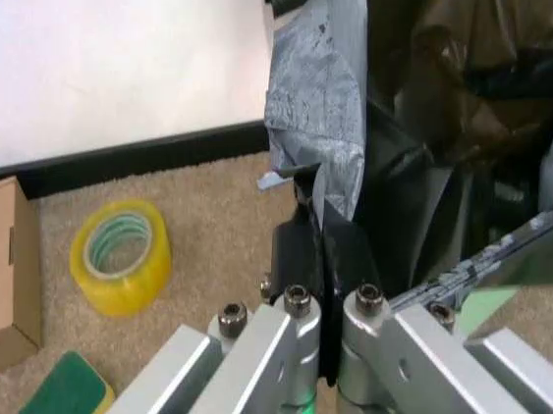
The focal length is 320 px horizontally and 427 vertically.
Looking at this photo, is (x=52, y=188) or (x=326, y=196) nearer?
(x=326, y=196)

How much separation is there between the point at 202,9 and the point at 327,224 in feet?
1.259

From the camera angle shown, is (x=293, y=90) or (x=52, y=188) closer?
(x=293, y=90)

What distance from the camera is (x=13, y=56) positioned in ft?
1.314

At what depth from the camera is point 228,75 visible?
0.486 metres

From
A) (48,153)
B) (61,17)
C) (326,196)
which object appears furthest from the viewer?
(48,153)

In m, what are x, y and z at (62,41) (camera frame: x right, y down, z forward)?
(-0.270, -0.157, 0.405)

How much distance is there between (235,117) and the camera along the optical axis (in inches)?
20.87

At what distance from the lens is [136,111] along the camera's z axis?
48.2cm

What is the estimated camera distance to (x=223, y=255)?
46.7 cm

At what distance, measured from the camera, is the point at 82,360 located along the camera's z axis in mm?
361

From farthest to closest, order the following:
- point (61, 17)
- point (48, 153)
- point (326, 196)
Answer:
point (48, 153) > point (61, 17) > point (326, 196)

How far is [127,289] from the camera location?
0.402m

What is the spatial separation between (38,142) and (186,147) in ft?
0.686

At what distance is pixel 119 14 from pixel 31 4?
3.62 inches

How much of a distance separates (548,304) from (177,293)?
1.707ft

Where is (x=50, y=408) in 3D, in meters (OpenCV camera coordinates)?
(-0.238, 0.159, 0.333)

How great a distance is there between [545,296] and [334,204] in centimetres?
48.5

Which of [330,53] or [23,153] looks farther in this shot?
[23,153]

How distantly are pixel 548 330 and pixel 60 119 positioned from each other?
2.339ft

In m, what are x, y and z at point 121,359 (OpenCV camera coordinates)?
(-0.188, 0.140, 0.384)

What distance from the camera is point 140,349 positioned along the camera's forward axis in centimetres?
39.0

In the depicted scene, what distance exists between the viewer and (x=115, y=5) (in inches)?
15.65
